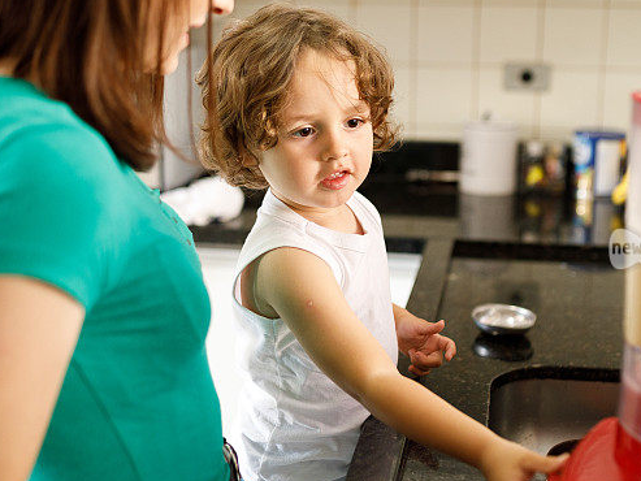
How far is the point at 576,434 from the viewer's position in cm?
116

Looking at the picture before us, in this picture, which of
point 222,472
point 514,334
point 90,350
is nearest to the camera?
point 90,350

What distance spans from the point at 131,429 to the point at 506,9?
1931mm

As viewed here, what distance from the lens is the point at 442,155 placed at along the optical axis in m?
2.41

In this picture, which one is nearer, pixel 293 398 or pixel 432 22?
pixel 293 398

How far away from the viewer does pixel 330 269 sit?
892 millimetres

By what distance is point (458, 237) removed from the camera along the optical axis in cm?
187

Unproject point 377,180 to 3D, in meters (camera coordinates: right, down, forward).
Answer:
(0.16, -0.17, 2.43)

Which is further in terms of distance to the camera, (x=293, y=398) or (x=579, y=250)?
(x=579, y=250)

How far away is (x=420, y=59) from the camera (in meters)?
2.37

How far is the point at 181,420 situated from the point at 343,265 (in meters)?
0.35

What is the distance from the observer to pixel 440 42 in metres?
2.35

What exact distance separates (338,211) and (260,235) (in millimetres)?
148

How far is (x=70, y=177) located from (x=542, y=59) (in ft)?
6.57

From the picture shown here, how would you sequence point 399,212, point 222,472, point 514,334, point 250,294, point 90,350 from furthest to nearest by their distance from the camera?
point 399,212 > point 514,334 > point 250,294 > point 222,472 > point 90,350

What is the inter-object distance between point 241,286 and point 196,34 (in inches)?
62.0

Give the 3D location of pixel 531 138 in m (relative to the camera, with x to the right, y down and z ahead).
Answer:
(0.59, -0.28, 2.38)

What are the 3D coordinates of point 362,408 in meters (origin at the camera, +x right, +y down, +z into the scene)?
(0.05, 0.20, 1.01)

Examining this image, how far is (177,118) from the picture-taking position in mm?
2116

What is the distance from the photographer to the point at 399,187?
2385 millimetres

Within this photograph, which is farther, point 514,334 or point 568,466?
point 514,334

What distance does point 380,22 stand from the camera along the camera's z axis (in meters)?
2.36

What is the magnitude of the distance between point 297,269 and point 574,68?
5.46 feet
